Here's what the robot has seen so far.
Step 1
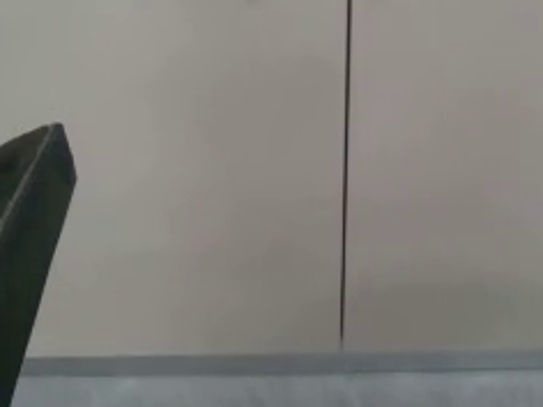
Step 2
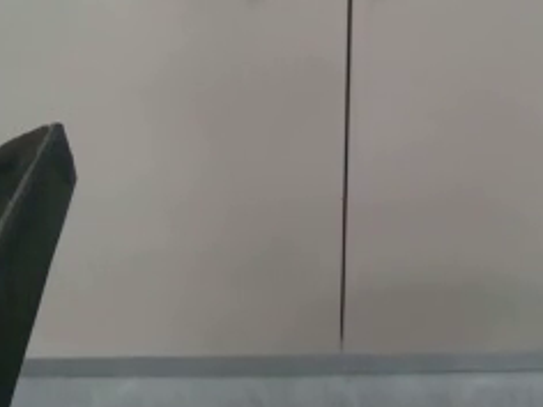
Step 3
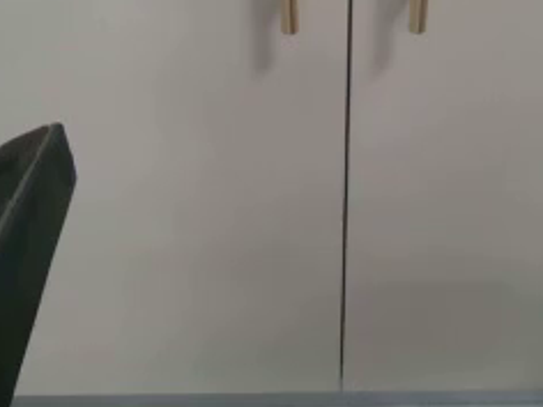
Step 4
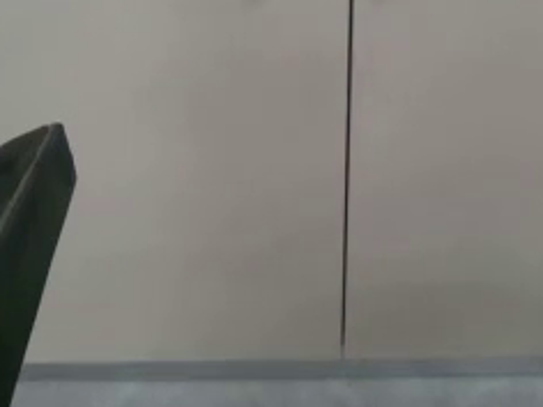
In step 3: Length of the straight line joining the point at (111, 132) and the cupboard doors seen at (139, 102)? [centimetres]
approximately 3.7 centimeters
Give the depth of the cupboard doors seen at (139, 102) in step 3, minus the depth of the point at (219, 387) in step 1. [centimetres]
-32.9 centimeters
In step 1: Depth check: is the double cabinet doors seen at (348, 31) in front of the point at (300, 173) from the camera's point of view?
yes
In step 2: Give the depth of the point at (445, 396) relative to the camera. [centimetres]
approximately 85.4 centimeters
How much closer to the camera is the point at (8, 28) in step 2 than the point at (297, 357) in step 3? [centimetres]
25.1 centimeters
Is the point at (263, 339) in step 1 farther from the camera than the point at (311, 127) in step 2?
yes
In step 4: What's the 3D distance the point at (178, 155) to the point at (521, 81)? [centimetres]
approximately 25.7 centimeters
